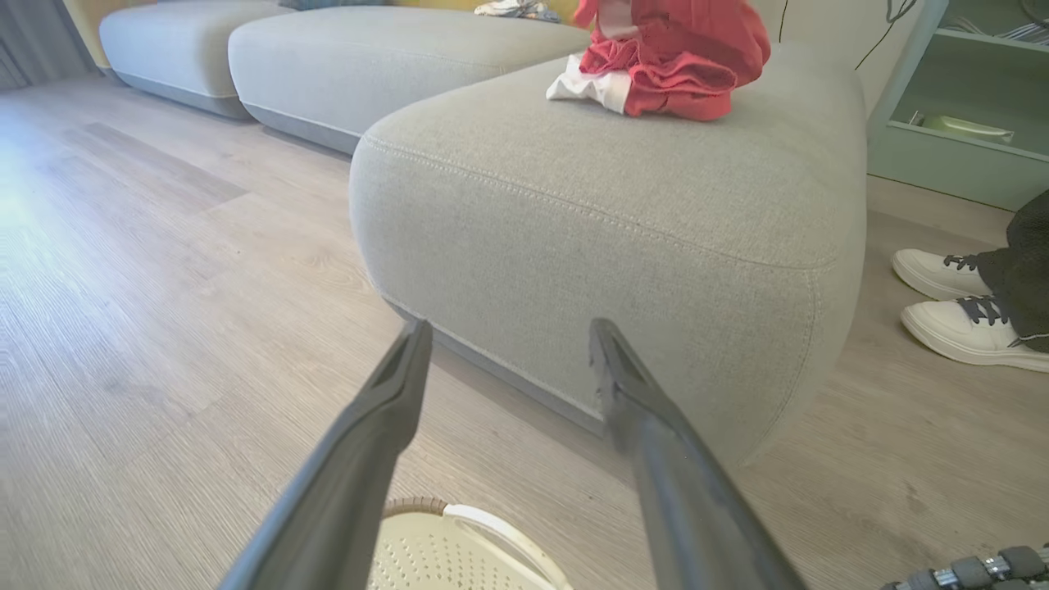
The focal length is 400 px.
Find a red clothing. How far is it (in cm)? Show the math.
Position in the image: (673, 70)
Opposite edges: (582, 60), (767, 60)
Size in pixels = 767 − 582 = 185 px
True size ≈ 17.4 cm
Depth = focal length × true size / size in pixels = 400 × 17.4 / 185 = 37.6 cm
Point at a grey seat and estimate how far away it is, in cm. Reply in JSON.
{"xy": [614, 205], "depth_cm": 33.1}
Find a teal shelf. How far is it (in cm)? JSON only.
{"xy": [960, 97], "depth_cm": 111.8}
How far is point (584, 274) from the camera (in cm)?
34.8
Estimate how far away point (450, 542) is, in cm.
34.6
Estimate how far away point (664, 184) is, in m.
0.33
